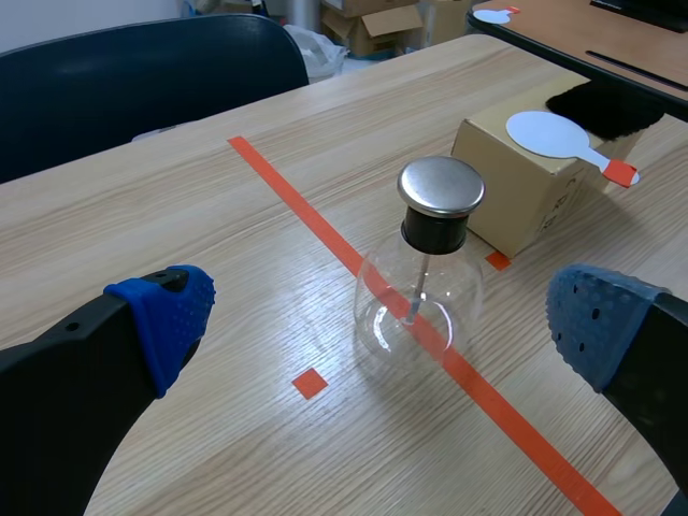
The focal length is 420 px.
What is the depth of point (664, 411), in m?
0.076
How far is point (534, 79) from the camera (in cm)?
62.8
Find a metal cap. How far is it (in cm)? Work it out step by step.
Location: (441, 187)
Opposite edges: (398, 187), (484, 187)
Size in pixels = 484 - 398 = 86 px
Physical size ≈ 4.7 cm
Distance = focal length * physical size / size in pixels = 420 * 4.7 / 86 = 23.0 cm
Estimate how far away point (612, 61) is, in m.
0.659
